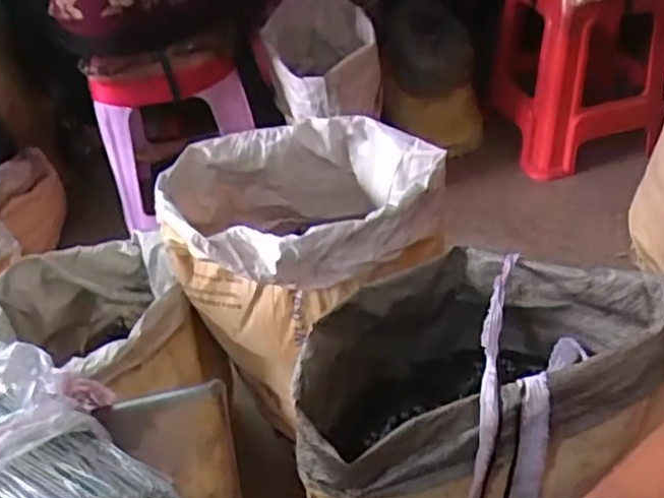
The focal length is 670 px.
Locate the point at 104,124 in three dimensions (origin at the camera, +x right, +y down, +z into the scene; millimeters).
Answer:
(-548, -300, 1613)

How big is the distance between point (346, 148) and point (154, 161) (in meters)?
1.266

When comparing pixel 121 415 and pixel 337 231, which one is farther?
pixel 337 231

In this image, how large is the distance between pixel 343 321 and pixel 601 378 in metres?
0.295

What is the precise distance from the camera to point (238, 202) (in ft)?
3.641

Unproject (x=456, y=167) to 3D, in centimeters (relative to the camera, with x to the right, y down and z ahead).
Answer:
(47.8, -31.5, 256.3)

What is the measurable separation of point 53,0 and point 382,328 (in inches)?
43.69

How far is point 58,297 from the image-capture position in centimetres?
111.2

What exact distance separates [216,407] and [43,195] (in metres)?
1.385

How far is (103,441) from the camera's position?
1.685ft

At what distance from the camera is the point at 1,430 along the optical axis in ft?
1.575

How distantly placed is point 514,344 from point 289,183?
441mm

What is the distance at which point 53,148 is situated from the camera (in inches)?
76.30

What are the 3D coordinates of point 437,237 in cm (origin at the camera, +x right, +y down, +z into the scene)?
(14.7, -1.6, 92.4)

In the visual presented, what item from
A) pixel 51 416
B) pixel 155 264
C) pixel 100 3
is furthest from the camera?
pixel 100 3

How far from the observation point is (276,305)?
856 mm

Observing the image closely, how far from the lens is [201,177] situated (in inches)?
40.02

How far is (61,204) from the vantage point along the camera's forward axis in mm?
1923

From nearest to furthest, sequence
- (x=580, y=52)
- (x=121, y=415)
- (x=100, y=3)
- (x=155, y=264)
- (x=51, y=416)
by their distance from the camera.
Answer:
(x=51, y=416) → (x=121, y=415) → (x=155, y=264) → (x=100, y=3) → (x=580, y=52)

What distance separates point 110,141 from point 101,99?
10.2cm

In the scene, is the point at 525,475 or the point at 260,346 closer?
the point at 525,475

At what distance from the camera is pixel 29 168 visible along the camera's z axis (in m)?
1.660

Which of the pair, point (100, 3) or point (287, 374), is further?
point (100, 3)
